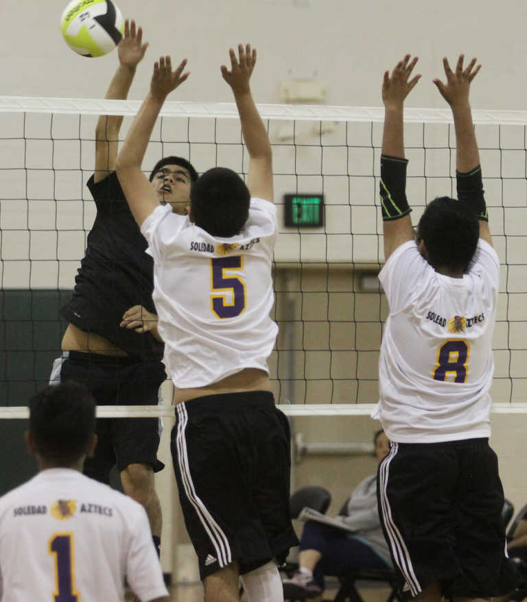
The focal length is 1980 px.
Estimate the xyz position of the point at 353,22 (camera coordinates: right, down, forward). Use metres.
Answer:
(0.82, -2.51, 17.89)

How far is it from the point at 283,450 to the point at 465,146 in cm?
180

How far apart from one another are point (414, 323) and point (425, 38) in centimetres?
1033

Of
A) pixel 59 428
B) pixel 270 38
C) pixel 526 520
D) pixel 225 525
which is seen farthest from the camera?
pixel 270 38

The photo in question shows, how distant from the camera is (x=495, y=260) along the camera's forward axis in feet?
27.5

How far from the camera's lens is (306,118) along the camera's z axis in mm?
10289

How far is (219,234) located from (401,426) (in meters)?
1.06

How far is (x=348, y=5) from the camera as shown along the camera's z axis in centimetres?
1789

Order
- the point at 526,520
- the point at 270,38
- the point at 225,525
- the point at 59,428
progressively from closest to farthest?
1. the point at 59,428
2. the point at 225,525
3. the point at 526,520
4. the point at 270,38

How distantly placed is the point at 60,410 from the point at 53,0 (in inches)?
451

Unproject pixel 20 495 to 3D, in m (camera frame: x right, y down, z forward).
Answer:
(-0.72, 0.58, 5.87)

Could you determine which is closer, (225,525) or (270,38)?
(225,525)

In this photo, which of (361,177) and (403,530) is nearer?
(403,530)

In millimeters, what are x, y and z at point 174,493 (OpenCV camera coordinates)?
(-773, 1673, 17219)

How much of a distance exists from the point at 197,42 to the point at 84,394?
453 inches

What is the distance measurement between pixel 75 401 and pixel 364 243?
11723mm

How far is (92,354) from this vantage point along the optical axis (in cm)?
1000

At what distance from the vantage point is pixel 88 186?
10164mm

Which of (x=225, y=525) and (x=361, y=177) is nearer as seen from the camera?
(x=225, y=525)

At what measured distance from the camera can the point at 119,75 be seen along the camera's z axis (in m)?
9.89

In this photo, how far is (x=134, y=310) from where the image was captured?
9656 mm

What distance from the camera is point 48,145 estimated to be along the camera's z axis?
56.1ft

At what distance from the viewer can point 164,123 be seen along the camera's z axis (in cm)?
1722
